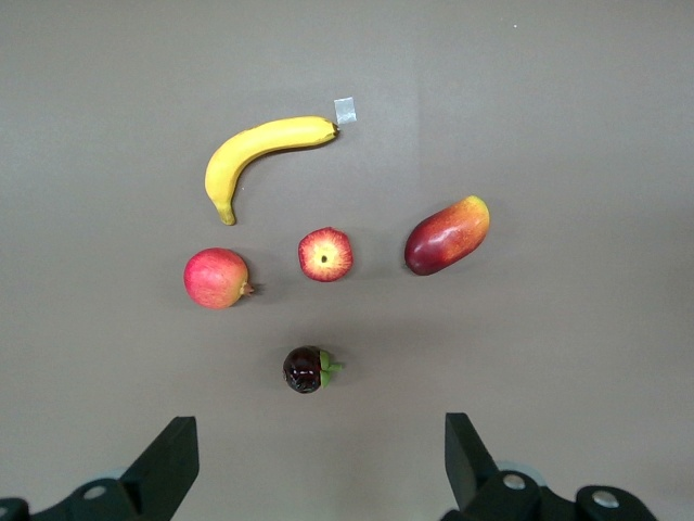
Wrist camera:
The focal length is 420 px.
1. How far forward of the tool tip is the banana, along the tool axis (cm)? Use a full sentence.
Only counting the approach direction, the banana is forward of the fingertip plane by 35.9 cm.
2. What up/down adjustment of the end effector, in its own frame, centers it on the apple @ 326,259 (cm)? Use a full sentence.
In gripper coordinates, the vertical delta from the gripper's pointing axis to the apple @ 326,259 is 3.9 cm up.
3. How far back from the lens is the apple @ 326,259 (cm)? Use a full sentence.
Relative to the camera, the apple @ 326,259 sits at a depth of 49.9 cm.
4. gripper has to go left to reach the banana? (yes/no)
yes
5. Up or down, in the image from the gripper's camera, to point the fingers at the banana? Use a full sentence.
Pointing the TCP at the banana means moving it in the image up.
